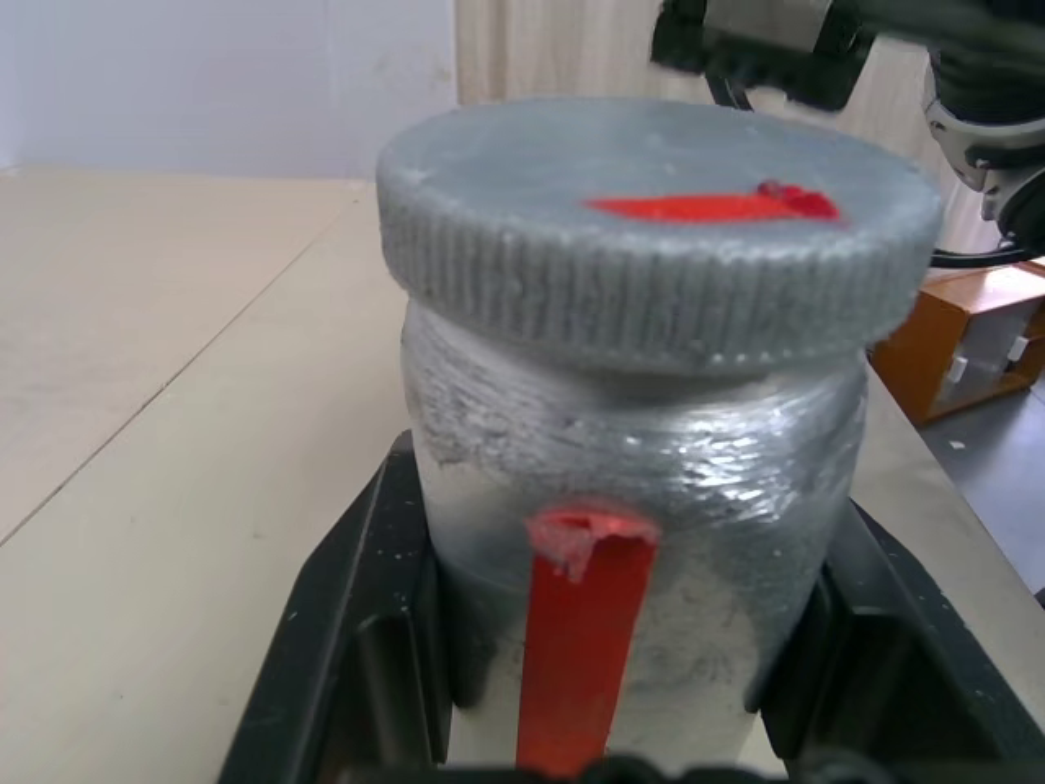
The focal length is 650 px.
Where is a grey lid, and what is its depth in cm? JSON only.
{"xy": [730, 294], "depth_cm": 4.8}
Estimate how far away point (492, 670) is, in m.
0.066
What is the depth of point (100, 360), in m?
0.325
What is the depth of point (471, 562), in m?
0.060
